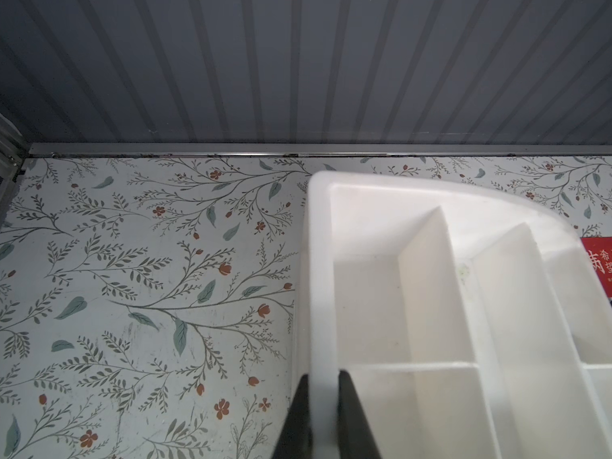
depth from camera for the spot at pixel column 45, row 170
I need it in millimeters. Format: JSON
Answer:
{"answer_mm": 420}
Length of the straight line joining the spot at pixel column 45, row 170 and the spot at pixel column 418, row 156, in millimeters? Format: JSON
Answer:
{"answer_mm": 588}
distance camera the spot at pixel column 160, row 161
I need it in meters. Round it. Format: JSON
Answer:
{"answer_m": 0.44}
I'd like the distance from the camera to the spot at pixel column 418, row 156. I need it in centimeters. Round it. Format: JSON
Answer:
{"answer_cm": 48}
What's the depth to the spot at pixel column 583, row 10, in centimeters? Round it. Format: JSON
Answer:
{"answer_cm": 33}
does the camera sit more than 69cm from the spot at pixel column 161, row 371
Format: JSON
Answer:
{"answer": false}
